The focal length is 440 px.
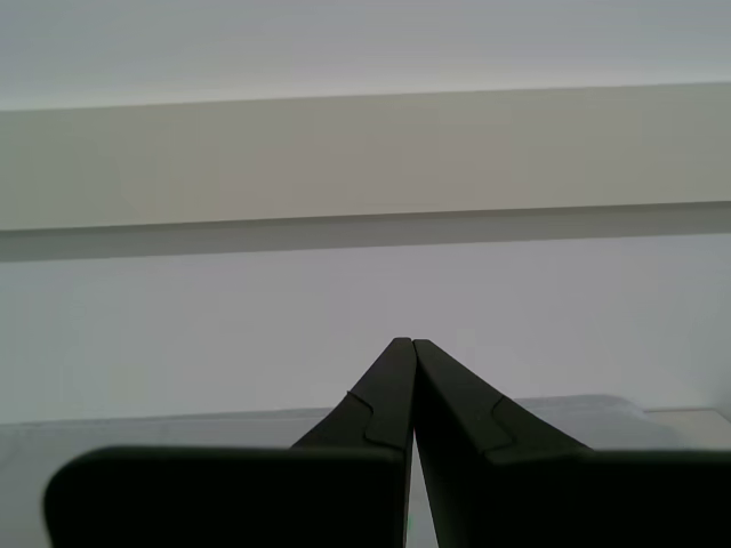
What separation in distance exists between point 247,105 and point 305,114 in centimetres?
5.5

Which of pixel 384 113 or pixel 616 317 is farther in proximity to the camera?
pixel 616 317

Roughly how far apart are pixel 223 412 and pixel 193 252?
0.225 m

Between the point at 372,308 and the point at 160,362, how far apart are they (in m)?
0.282

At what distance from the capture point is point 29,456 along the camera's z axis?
1.791 ft

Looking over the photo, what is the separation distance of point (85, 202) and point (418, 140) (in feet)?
1.127

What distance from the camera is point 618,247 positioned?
0.507 metres

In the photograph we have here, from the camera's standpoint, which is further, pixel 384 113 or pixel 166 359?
pixel 166 359

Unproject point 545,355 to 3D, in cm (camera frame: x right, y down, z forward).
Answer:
(22.1, 10.1, 56.2)

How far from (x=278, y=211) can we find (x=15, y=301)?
35.8 centimetres

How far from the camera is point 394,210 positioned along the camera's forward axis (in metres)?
0.452

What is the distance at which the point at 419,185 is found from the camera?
1.451 ft

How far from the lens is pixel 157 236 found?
0.501 m

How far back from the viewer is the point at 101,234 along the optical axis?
1.637ft

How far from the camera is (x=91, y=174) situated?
436 millimetres

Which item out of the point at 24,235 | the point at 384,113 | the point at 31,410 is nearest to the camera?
the point at 384,113

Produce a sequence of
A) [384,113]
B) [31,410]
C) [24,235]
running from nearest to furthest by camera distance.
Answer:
[384,113], [24,235], [31,410]

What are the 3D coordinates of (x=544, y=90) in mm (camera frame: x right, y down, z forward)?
(159, -173, 407)

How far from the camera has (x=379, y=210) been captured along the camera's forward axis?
45.2 cm

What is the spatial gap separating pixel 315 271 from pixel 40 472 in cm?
40.8

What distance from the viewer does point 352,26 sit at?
16.07 inches

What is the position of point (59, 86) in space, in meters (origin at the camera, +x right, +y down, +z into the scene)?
(-0.304, -0.186, 0.425)

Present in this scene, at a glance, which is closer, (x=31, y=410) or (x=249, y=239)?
(x=249, y=239)
